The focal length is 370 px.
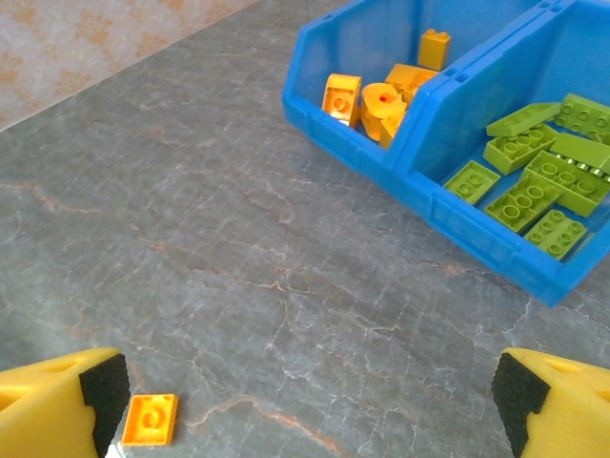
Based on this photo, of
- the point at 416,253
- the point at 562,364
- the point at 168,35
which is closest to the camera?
the point at 562,364

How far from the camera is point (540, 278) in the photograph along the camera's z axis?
0.829ft

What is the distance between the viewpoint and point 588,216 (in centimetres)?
31.6

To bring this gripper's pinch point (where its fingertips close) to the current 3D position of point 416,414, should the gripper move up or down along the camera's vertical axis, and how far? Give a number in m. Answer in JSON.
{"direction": "down", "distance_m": 0.095}

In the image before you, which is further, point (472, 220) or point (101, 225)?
point (101, 225)

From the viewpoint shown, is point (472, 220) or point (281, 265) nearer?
point (472, 220)

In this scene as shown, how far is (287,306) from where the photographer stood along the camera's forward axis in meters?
0.312

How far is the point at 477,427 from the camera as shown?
0.247m

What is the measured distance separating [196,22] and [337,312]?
2.019 feet

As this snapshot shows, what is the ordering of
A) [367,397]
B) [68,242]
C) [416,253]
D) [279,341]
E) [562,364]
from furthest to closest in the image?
[68,242] > [416,253] > [279,341] > [367,397] > [562,364]

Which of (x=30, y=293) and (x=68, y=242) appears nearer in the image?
(x=30, y=293)

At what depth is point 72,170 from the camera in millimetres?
438

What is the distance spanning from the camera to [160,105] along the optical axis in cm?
49.4

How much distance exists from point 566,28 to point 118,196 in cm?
47.8

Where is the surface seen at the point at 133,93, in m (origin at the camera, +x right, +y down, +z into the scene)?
(-0.245, -0.186, 0.518)

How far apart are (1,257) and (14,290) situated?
0.051m

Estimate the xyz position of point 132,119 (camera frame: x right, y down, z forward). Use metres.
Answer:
(-0.230, -0.138, 0.482)

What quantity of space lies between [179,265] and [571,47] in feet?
1.402

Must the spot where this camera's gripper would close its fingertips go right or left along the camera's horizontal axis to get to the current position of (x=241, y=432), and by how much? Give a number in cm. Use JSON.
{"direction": "left", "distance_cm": 4.8}

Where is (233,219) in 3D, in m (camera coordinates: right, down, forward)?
(-0.074, -0.006, 0.370)

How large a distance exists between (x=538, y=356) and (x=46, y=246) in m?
0.432

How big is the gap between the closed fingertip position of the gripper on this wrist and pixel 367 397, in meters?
0.198

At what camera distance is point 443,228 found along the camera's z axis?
0.308 meters

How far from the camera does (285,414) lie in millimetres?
264

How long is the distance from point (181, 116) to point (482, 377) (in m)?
0.434

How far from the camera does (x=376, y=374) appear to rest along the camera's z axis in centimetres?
27.3

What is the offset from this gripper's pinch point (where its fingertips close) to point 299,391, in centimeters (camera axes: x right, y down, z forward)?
(-0.7, 8.6, 17.9)
